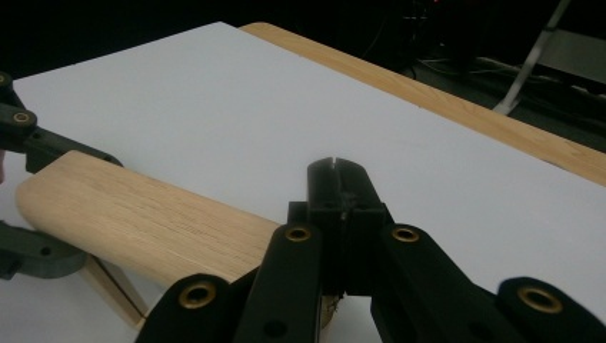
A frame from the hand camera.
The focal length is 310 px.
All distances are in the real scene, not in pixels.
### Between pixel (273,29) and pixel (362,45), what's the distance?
107.2 cm.

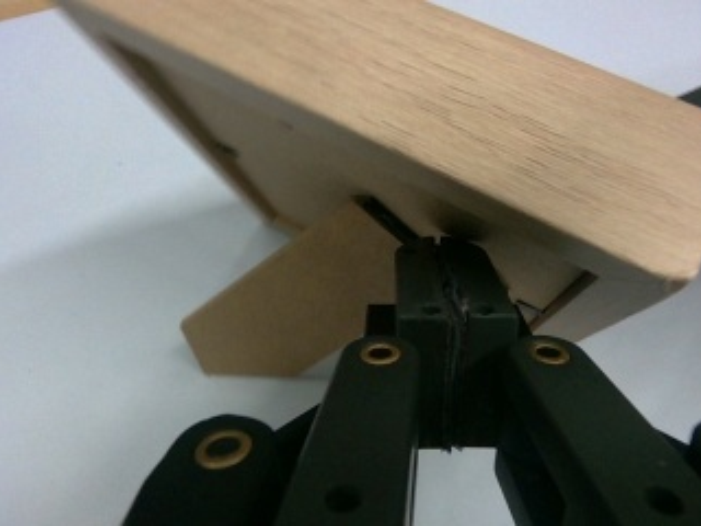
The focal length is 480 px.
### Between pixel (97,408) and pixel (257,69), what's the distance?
12.5 cm.

